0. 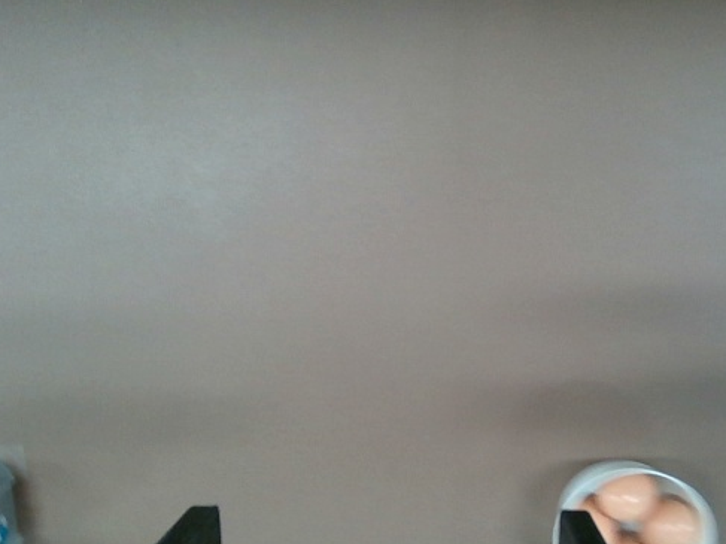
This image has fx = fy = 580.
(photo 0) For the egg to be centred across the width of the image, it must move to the left.
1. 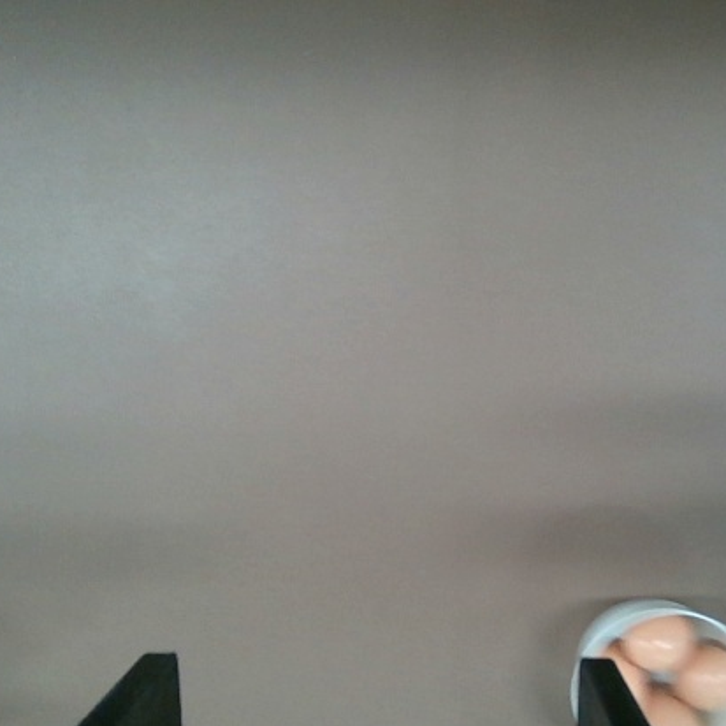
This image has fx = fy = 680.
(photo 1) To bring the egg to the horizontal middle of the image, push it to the left.
